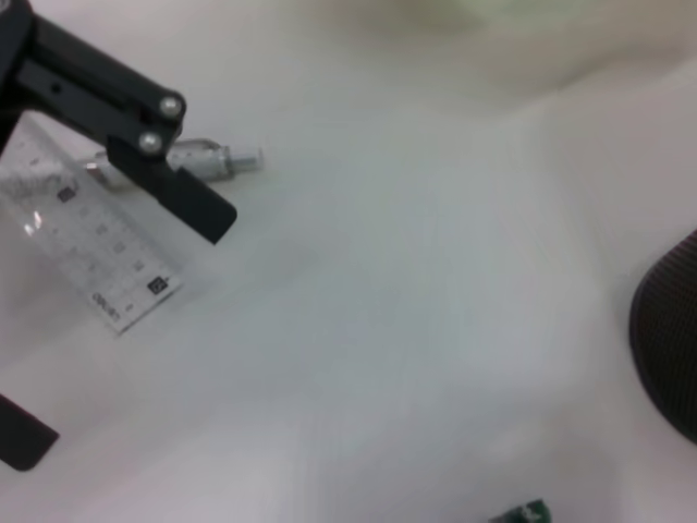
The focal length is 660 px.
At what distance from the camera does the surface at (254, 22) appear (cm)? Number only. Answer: 26.9
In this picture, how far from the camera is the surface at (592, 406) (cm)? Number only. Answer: 21.4
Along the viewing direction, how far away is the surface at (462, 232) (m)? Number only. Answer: 0.236
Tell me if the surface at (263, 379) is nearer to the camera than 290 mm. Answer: Yes
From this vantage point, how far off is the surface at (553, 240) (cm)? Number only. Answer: 23.5
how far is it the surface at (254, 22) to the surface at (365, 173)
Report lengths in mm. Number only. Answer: 82
